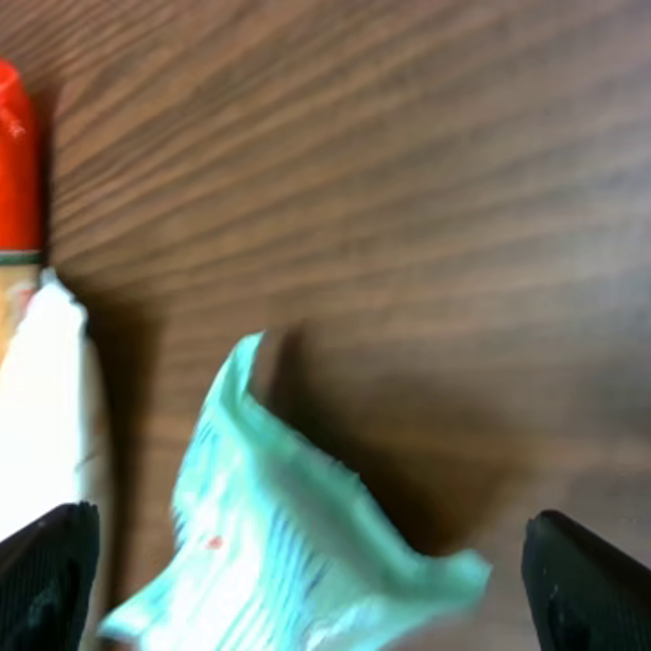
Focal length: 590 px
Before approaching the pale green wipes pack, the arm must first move 4 mm left and 27 mm down.
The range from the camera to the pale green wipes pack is 121 mm.
